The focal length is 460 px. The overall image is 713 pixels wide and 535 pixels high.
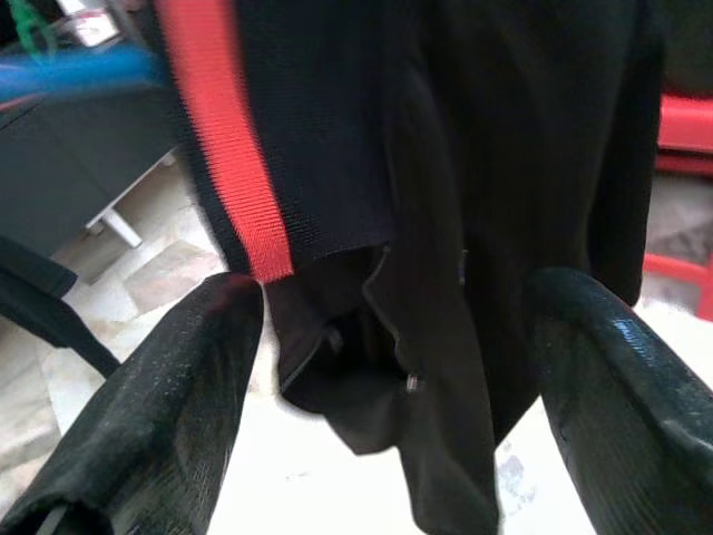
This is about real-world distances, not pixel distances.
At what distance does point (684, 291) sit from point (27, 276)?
1.304 metres

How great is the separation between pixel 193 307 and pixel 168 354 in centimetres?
1.4

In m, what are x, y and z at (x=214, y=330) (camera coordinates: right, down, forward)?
(-0.024, 0.010, 0.075)

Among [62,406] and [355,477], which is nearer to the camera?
[355,477]

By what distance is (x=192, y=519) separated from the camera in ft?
0.215

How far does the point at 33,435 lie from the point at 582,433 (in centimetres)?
132.3

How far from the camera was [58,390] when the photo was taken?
3.677ft

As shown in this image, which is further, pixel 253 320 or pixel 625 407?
pixel 253 320

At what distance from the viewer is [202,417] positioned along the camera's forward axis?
64 millimetres

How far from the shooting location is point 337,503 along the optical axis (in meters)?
0.837

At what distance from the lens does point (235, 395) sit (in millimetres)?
77

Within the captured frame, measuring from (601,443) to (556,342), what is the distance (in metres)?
0.019

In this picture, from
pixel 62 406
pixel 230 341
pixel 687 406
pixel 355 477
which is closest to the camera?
pixel 687 406

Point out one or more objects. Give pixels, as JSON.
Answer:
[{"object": "hanging cloth", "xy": [501, 167]}]

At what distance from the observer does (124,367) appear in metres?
0.065

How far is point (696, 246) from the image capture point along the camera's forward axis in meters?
0.968

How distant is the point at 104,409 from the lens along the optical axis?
0.058m

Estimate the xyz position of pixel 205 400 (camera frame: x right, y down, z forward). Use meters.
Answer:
(-0.022, 0.019, 0.065)
